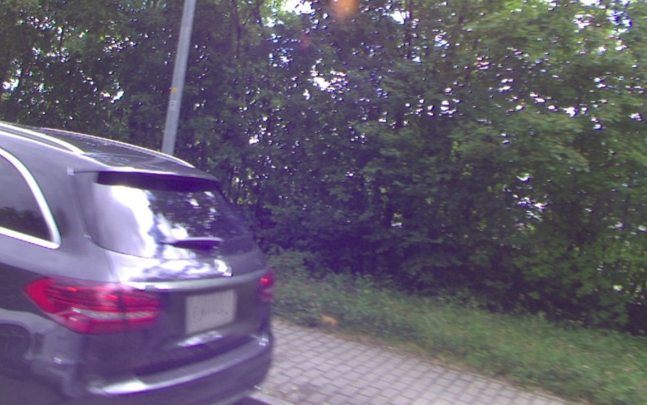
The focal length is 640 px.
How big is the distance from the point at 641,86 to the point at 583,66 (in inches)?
66.3

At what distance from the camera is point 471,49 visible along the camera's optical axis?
27.0 feet

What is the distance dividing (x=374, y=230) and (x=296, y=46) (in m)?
2.27

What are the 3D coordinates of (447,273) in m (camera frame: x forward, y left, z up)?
(8.06, -1.46, -0.81)

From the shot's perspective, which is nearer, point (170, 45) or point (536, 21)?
point (536, 21)

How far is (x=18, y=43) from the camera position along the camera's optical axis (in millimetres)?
9022

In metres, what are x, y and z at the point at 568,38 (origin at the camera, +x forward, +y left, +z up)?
(7.00, -2.56, 1.67)

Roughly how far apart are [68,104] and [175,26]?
2.95m

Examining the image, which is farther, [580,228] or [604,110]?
[580,228]

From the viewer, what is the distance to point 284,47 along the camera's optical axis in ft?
24.8

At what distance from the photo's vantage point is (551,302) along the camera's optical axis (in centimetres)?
805

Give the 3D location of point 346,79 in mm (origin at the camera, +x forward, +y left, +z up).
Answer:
(8842, -300, 1642)

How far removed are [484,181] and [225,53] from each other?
368cm

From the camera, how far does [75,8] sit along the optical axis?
8657mm

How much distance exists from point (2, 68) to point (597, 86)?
358 inches

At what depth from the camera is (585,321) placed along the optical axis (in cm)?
806

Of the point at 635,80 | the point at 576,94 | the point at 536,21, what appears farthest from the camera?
the point at 635,80

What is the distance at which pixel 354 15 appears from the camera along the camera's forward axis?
933 centimetres

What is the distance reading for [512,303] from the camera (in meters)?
7.45

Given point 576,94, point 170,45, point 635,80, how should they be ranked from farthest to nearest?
point 170,45
point 635,80
point 576,94

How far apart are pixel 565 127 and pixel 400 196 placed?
2.09 m

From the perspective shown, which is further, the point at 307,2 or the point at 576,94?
the point at 307,2

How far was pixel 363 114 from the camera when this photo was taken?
24.2 feet
